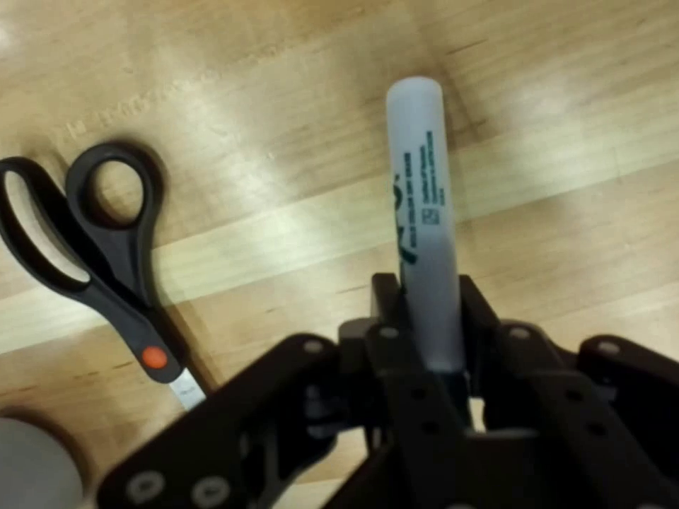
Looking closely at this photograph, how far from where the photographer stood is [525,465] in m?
0.088

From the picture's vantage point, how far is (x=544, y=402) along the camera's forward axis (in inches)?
3.75

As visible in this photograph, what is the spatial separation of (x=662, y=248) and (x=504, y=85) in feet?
0.265

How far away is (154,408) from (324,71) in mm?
179

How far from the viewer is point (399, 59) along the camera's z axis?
0.177 metres

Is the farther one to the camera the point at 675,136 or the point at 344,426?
the point at 675,136

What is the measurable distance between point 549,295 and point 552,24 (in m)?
0.095

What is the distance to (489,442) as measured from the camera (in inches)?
3.67

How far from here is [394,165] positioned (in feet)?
0.533

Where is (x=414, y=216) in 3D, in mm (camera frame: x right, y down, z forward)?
(22, -11, 154)

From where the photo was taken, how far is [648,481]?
2.92 inches

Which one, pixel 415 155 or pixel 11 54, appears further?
pixel 11 54

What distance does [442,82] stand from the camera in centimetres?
17.8

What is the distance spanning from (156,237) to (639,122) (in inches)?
7.32

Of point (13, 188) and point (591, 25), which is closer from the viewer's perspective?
point (591, 25)

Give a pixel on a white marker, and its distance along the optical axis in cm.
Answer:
[422,191], 15.5 cm

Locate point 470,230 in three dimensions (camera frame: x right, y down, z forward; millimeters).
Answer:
(49, -9, 194)

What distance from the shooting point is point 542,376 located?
0.339 feet
